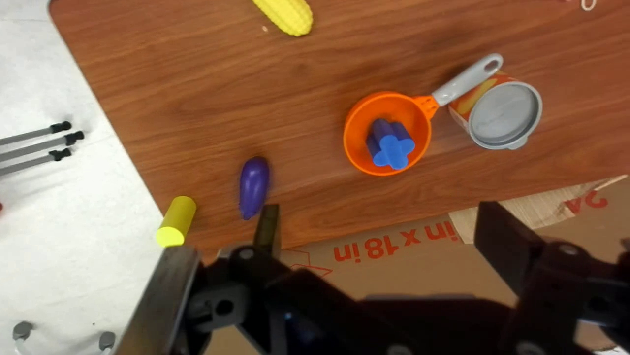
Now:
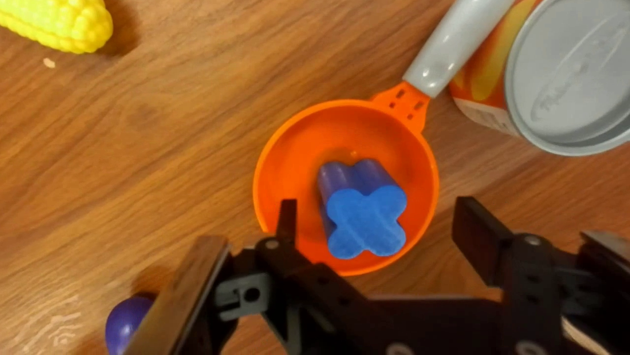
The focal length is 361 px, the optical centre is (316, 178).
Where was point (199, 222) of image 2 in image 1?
[304, 129]
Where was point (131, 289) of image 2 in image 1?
[258, 152]
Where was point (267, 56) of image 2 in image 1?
[371, 59]
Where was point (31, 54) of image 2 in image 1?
[258, 21]
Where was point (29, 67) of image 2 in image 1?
[254, 27]
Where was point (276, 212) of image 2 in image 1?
[348, 135]
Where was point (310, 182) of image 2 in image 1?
[369, 126]
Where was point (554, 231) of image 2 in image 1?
[471, 182]
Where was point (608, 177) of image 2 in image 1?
[503, 163]
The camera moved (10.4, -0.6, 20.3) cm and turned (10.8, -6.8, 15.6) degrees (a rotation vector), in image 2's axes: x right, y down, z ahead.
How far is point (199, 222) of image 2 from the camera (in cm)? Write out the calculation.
Match in image 1: (304, 129)
Lens distortion: small
Without the rotation = (304, 129) rotated by (-10.8, 6.8, -15.6) degrees = (343, 196)
Parallax in x = 343 - 199 = 144 px
Pixels from centre = 343 - 316 = 27 px
Depth = (focal length * move right - pixels from centre * move ahead) / parallax = (361 * 10.4 - 27 * 20.3) / 144 = (3754.4 - 548.1) / 144 = 3206.3 / 144 = 22.3 cm
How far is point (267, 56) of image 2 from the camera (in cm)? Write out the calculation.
Match in image 1: (371, 59)
Lens distortion: small
Without the rotation = (371, 59) rotated by (-10.8, 6.8, -15.6) degrees = (387, 113)
Parallax in x = 387 - 267 = 120 px
Pixels from centre = 387 - 316 = 71 px
Depth = (focal length * move right - pixels from centre * move ahead) / parallax = (361 * 10.4 - 71 * 20.3) / 120 = (3754.4 - 1441.3) / 120 = 2313.1 / 120 = 19.3 cm
